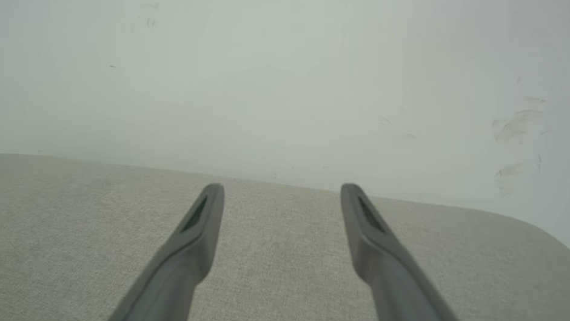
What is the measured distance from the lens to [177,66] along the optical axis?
63.5 centimetres

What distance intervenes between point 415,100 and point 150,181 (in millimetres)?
510

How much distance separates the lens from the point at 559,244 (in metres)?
0.414

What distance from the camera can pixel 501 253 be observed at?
364 mm

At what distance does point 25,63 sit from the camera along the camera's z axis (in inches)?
27.21

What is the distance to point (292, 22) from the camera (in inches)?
22.59

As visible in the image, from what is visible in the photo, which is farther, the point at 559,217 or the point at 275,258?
the point at 559,217

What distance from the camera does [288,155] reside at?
26.15 inches

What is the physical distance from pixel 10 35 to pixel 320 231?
851 millimetres

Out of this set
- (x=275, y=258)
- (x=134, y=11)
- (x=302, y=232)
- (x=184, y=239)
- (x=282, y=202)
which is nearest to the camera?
(x=184, y=239)

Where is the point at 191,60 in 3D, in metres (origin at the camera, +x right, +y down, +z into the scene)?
(-0.197, -0.211, 0.627)

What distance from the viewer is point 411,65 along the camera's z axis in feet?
1.858

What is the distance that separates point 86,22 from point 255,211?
0.586m

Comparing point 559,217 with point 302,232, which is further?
point 559,217

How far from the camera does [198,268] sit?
82 mm

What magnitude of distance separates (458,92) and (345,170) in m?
0.262

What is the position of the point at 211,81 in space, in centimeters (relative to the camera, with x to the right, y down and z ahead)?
(-15.7, -16.9, 63.4)

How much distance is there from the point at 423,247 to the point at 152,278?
0.362m

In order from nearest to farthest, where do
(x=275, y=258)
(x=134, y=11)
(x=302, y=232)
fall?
1. (x=275, y=258)
2. (x=302, y=232)
3. (x=134, y=11)

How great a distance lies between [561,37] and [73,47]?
97.6 centimetres

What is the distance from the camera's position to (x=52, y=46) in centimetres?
66.5

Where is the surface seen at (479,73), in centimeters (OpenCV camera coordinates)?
(35.9, -16.1, 55.3)

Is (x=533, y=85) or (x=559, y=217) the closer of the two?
(x=533, y=85)
